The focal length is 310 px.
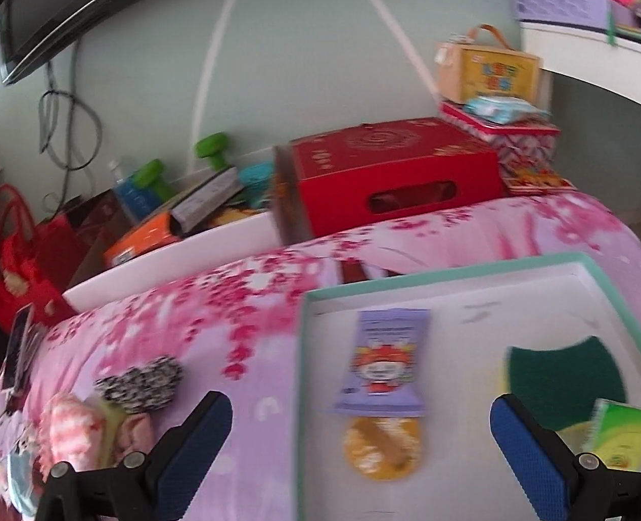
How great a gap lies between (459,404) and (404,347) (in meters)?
0.061

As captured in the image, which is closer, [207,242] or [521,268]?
[521,268]

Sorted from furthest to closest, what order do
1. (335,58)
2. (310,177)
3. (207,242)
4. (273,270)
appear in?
(335,58), (310,177), (207,242), (273,270)

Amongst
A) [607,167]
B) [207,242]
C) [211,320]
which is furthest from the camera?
[607,167]

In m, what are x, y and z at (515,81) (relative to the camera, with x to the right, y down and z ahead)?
(0.392, -0.404, 0.488)

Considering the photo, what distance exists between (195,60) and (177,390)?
605 millimetres

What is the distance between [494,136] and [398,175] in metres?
0.221

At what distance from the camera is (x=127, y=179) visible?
57.8cm

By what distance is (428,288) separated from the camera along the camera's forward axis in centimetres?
27.2

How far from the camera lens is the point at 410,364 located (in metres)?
0.205

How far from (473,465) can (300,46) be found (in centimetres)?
70.2

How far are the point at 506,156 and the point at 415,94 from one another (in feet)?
0.815

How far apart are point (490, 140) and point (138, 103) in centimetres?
71.1

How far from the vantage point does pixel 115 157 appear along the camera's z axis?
585mm

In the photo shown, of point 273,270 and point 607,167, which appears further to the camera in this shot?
point 607,167

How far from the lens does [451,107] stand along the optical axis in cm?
56.6

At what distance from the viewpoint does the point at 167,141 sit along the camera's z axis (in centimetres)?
59.9

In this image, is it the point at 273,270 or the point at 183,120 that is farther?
the point at 183,120

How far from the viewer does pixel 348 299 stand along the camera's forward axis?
0.283 m

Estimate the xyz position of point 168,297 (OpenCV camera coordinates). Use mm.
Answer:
(-202, 43, 373)

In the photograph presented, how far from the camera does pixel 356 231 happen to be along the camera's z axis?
39.1cm

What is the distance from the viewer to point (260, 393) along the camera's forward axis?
0.242 metres

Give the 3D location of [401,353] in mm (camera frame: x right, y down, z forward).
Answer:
(59, 69, 218)
